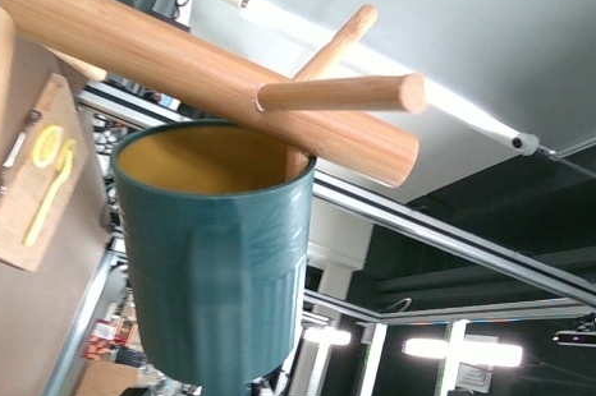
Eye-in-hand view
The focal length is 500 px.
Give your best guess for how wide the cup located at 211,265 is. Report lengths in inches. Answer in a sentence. The physical width of the cup located at 211,265 comes out to 2.7 in.
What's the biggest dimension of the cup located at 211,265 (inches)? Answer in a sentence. End to end, the cup located at 211,265 spans about 4.7 in.
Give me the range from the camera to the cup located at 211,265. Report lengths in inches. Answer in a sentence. Looking through the camera, the cup located at 211,265 is about 6.7 in away.
